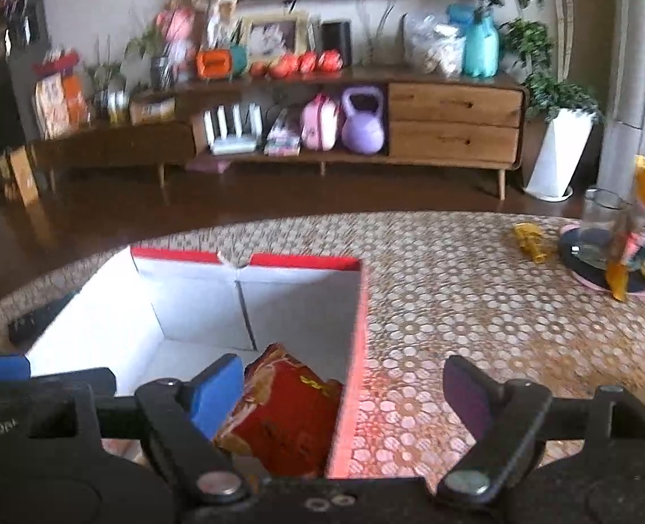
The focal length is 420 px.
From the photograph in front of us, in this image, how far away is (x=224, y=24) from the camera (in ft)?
5.203

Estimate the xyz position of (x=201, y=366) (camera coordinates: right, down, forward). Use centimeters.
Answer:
(-10.9, 9.3, 36.0)

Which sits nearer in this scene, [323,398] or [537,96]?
[323,398]

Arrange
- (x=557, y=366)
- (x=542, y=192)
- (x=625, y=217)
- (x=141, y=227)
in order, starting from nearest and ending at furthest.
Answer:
1. (x=557, y=366)
2. (x=625, y=217)
3. (x=542, y=192)
4. (x=141, y=227)

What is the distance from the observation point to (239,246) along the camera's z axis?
524mm

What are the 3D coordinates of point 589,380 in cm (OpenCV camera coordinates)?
(22.8, 10.2, 30.1)

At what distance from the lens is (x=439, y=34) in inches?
51.44

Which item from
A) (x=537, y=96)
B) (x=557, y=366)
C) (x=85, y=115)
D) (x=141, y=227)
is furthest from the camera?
(x=85, y=115)

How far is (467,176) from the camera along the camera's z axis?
1.675 m

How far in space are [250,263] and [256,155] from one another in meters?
1.491

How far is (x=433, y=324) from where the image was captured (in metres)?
0.383

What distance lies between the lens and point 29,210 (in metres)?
1.934

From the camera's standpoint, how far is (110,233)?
1599 millimetres

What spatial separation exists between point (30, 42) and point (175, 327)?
249.0 centimetres

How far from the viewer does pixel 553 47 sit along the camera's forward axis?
129.2cm

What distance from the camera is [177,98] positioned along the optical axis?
1.701 metres

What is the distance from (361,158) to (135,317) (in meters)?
1.358

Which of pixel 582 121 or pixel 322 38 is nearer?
pixel 582 121

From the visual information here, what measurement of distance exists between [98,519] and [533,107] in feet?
5.191

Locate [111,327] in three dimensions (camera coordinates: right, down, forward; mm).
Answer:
(-174, 53, 316)

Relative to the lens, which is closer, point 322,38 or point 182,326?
point 182,326

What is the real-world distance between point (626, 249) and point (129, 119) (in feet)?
6.596
